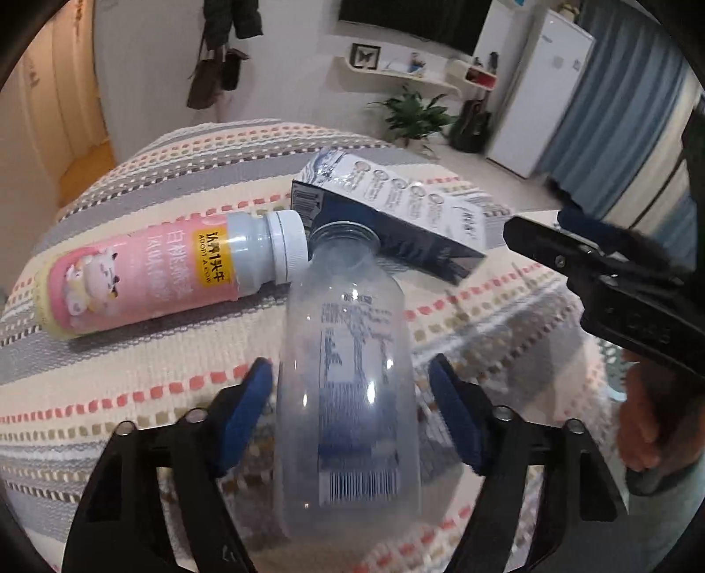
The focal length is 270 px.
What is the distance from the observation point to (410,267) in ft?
0.601

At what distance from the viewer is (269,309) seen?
0.147 metres

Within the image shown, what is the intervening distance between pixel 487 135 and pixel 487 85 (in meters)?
0.561

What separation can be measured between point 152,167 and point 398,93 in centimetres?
189.7

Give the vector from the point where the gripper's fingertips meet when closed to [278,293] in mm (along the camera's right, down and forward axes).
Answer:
(-43, -34, 24)

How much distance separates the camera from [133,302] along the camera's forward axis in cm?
9.0

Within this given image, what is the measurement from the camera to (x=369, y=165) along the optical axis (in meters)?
0.171

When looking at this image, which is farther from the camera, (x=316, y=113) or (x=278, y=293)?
(x=316, y=113)

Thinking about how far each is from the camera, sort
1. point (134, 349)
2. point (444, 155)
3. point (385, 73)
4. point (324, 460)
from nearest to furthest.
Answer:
point (324, 460) < point (134, 349) < point (385, 73) < point (444, 155)

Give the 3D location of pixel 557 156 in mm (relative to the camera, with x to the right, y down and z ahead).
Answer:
(1962, -1296, 1809)

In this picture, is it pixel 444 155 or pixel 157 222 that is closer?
pixel 157 222

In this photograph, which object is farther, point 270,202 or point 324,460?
point 270,202

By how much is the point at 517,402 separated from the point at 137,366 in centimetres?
23.1

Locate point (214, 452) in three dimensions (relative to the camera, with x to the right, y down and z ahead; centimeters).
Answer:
(-4.0, 4.7, 6.1)

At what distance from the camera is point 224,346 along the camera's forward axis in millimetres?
129

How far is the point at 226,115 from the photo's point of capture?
1.212 m

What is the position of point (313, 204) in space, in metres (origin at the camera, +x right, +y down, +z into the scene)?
(-0.023, -0.050, 0.151)

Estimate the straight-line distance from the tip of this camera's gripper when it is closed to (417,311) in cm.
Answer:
5.8

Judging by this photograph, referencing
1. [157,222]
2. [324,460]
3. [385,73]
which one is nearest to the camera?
[324,460]

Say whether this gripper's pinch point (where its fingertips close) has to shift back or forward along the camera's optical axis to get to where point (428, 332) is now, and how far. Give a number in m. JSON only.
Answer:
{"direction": "forward", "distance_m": 0.028}

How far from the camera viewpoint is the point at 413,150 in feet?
5.516

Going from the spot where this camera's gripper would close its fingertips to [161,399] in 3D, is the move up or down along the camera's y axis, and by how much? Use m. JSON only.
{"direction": "down", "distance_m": 0.021}

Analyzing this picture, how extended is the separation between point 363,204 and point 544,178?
9.647 feet

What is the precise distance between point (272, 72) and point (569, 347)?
1707 millimetres

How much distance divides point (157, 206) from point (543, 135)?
2637 millimetres

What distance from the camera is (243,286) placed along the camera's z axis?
0.118 meters

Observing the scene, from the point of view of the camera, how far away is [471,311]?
174 millimetres
